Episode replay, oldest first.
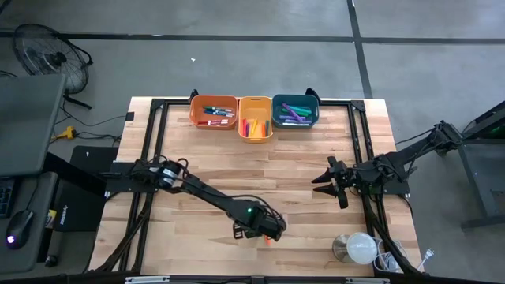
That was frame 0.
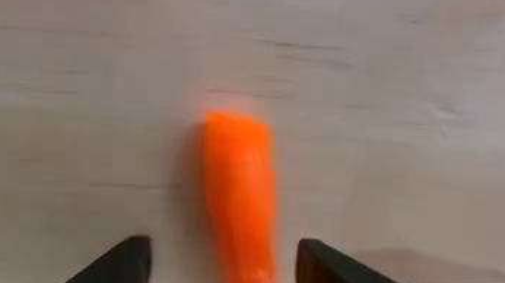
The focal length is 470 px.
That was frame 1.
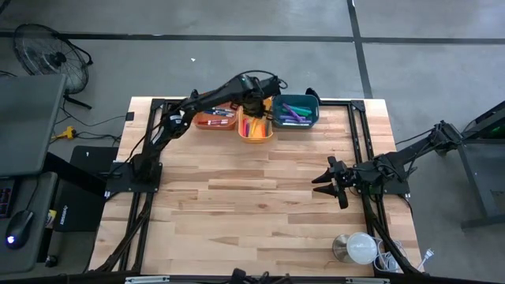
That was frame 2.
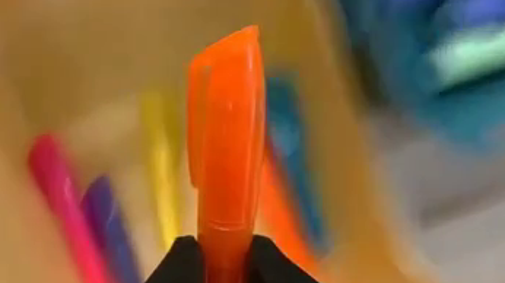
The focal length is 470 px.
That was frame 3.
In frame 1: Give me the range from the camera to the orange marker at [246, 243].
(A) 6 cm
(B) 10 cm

(B) 10 cm

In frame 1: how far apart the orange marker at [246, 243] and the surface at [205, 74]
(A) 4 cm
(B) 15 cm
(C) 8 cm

(A) 4 cm

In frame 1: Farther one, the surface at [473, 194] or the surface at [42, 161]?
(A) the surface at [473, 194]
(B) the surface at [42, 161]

(A) the surface at [473, 194]

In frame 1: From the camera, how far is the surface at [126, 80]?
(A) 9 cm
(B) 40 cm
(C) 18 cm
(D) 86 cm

(A) 9 cm

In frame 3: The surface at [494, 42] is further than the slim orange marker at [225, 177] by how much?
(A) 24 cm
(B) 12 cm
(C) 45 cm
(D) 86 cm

(B) 12 cm

